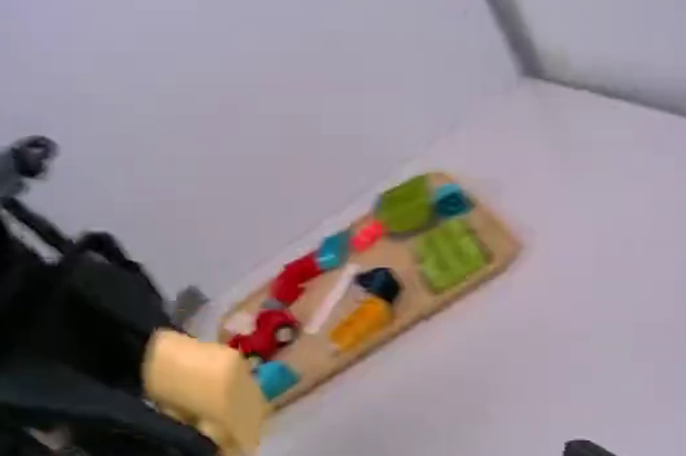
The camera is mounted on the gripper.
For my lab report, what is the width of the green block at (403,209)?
6.2 cm
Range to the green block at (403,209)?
57.9 cm
